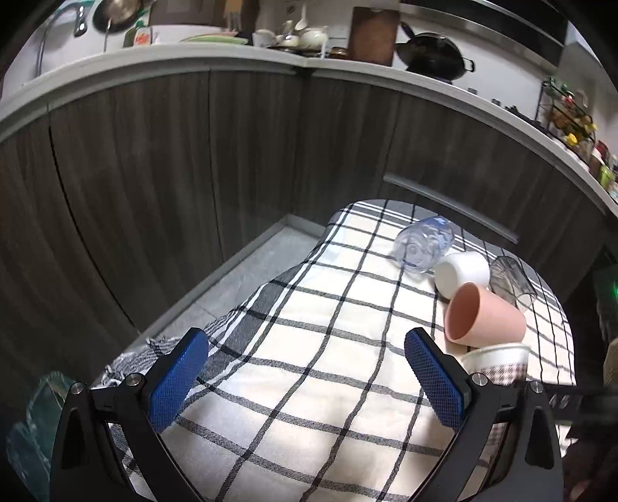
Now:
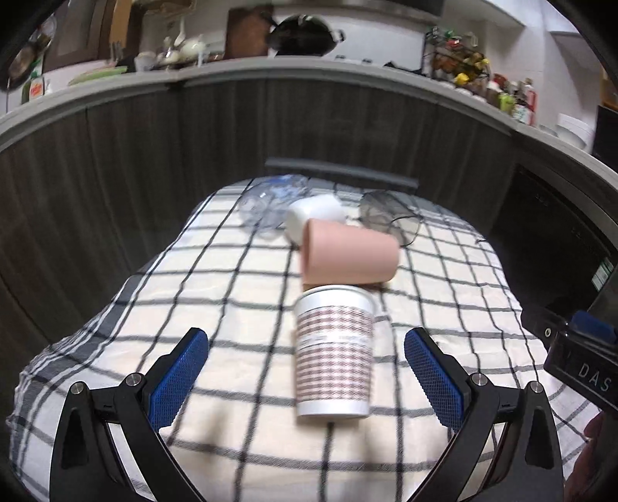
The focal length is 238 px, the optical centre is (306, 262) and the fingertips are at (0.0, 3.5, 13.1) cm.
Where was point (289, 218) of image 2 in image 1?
[441, 268]
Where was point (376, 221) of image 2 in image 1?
[498, 283]
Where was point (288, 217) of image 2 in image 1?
[440, 266]
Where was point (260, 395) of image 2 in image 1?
[407, 443]
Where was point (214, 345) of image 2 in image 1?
[372, 389]
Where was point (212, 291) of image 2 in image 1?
[367, 328]
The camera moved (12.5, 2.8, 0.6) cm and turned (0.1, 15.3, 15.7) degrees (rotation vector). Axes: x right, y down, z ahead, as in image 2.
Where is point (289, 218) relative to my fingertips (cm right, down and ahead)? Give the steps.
Match in image 1: (441, 268)
Lens distortion: too large to triangulate
Depth by eye ≈ 31.5 cm
Right of the camera = (x − centre x) × depth ÷ focal length = (289 − 306) × 31.5 ÷ 238 = -2.2 cm
Down from the camera = (y − centre y) × depth ÷ focal length = (218 − 262) × 31.5 ÷ 238 = -5.8 cm
From the fingertips = (right, down, depth) − fingertips = (-2.2, -5.8, 31.5) − (0.0, 3.5, 13.1) = (-2.2, -9.3, 18.4) cm
Between the fingers? no
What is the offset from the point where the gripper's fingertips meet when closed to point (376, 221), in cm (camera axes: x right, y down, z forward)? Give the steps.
Match in image 1: (498, 283)
Lens distortion: too large to triangulate
Depth by eye ≈ 35.1 cm
Right of the camera ≈ 10.8 cm
Down from the camera ≈ -6.3 cm
From the fingertips = (right, down, depth) − fingertips = (10.8, -6.3, 35.1) − (0.0, 3.5, 13.1) = (10.8, -9.8, 22.0) cm
Between the fingers? no
